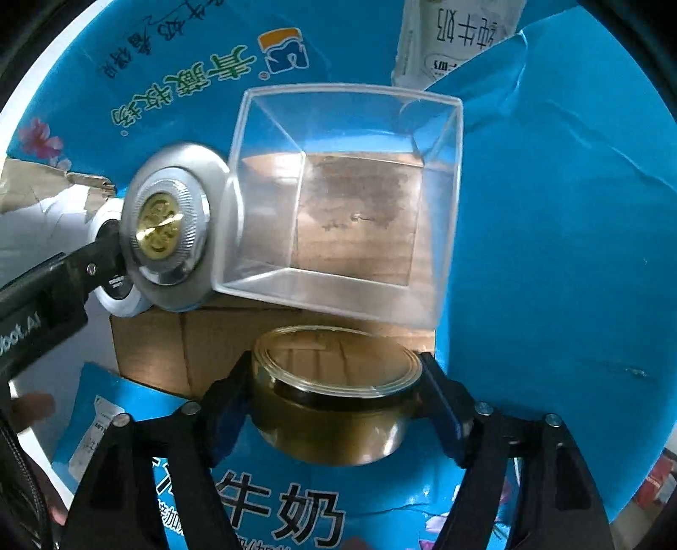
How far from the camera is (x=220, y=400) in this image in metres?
0.079

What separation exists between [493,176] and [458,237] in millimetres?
29

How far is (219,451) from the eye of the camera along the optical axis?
0.064 m

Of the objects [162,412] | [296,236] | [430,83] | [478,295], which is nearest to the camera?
[430,83]

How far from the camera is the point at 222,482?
110 mm

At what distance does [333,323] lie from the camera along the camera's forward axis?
121 mm

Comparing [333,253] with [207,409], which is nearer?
[207,409]

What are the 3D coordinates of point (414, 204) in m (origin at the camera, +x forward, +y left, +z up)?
(0.106, -0.035, 0.036)

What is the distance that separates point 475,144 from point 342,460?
0.393 ft

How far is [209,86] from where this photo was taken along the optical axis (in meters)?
0.063

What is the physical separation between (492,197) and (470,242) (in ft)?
0.064

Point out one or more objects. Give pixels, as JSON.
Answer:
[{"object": "silver tin", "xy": [169, 224]}, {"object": "clear plastic box", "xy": [347, 203]}]

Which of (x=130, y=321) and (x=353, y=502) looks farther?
(x=130, y=321)

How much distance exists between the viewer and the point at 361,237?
0.358 ft

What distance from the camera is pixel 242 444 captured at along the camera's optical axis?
129 millimetres

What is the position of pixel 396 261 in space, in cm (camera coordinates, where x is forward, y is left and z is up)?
(11.0, -2.6, 1.1)

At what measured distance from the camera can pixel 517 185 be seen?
0.061 metres
